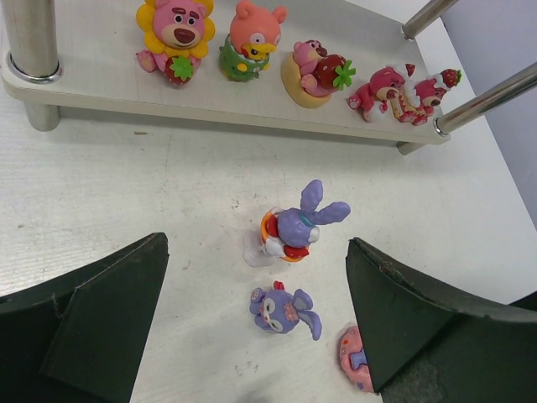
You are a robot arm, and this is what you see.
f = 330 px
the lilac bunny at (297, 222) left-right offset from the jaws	2.9 cm to the right
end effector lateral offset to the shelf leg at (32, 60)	14.0 cm to the left
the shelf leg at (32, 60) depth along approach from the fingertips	11.1 cm
